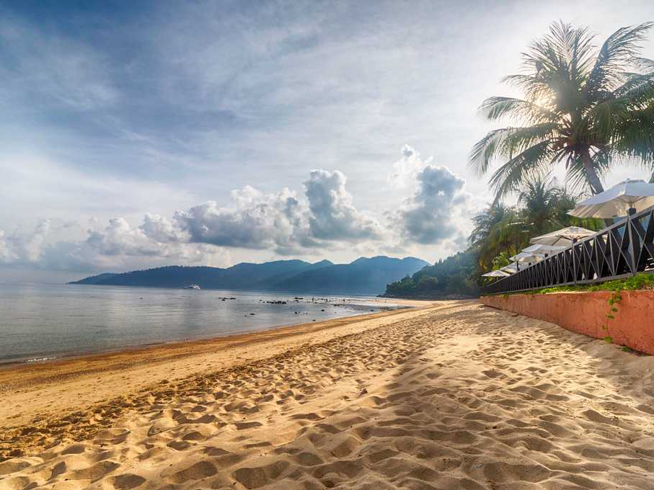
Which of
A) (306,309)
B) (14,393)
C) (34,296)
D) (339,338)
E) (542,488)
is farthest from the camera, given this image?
(34,296)

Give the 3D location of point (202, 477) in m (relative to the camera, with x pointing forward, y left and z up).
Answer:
(2.67, 0.97, -1.81)

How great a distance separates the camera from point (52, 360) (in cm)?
1178

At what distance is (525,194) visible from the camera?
28.0 m

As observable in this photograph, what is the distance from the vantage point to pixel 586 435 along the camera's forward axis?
2787 millimetres

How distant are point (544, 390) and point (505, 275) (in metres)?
21.5

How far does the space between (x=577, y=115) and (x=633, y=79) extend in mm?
1772

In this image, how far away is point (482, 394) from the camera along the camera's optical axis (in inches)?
149

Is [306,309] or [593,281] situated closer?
[593,281]

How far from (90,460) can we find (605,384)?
18.1 feet

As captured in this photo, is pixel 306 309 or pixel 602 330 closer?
pixel 602 330

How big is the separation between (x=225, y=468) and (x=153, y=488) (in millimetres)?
518

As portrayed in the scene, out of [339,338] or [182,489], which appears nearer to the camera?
[182,489]

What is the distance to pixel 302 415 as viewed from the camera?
3796 millimetres

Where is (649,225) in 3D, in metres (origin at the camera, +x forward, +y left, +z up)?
(5.48, -5.06, 0.30)

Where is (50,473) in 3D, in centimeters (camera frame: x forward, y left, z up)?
(304, 247, -204)

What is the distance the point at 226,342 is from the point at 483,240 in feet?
96.4

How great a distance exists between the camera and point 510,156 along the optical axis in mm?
14527

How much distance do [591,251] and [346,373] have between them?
250 inches

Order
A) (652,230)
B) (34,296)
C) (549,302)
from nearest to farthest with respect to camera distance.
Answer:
1. (652,230)
2. (549,302)
3. (34,296)

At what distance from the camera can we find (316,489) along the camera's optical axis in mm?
2291

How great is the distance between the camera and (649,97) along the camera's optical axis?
1152 centimetres

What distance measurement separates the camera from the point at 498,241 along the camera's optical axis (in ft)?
98.3
